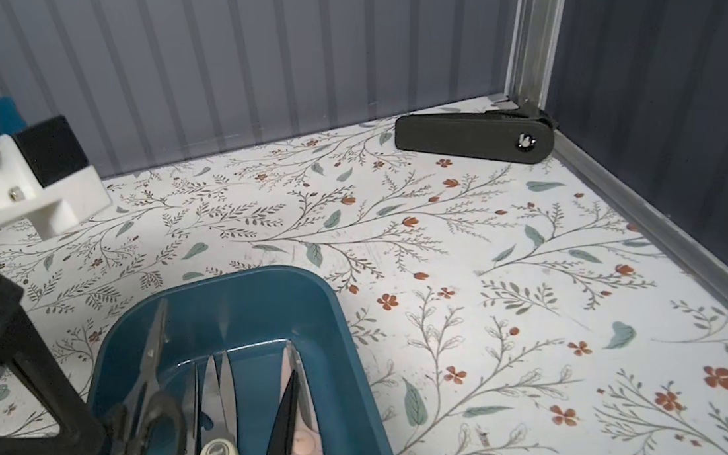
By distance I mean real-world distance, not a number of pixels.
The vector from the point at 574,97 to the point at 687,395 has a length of 39.7 centimetres.
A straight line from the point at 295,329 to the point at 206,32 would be 40.7 centimetres long.
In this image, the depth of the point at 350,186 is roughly 52.9 centimetres.
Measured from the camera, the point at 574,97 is 63.0 centimetres away.
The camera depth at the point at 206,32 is 55.8 centimetres.
